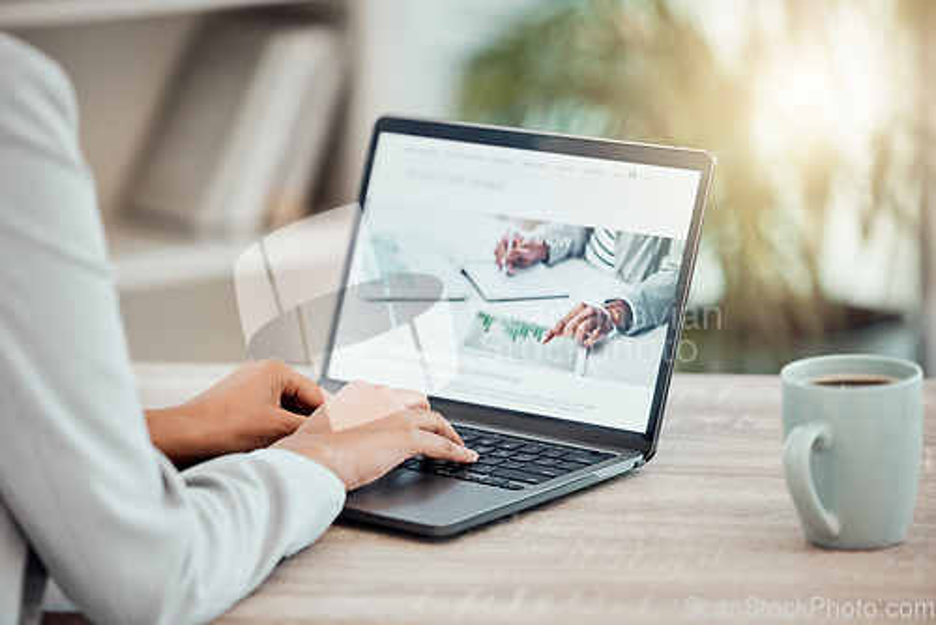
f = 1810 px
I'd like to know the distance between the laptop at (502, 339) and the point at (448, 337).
Around 4.4cm, point to point.
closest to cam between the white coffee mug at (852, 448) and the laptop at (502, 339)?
That would be the white coffee mug.
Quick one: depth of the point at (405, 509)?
109.9cm from the camera.
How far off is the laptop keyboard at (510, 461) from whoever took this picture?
It's about 118.8cm away.
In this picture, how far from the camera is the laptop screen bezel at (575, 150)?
Approximately 129.7cm.
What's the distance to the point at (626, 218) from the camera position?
About 125.9cm.
